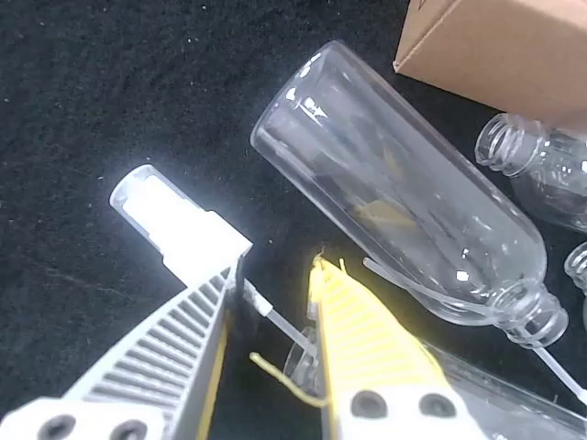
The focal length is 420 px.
Planning a pinch grasp on the bottle @ (394, 183): how wide is it? In m, please.
=> approximately 0.048m
So how long's the bottle @ (394, 183)? In m, please.
=> approximately 0.111m
At what distance from the camera does the bottle @ (394, 183) appear? In m, please.
=> approximately 0.123m
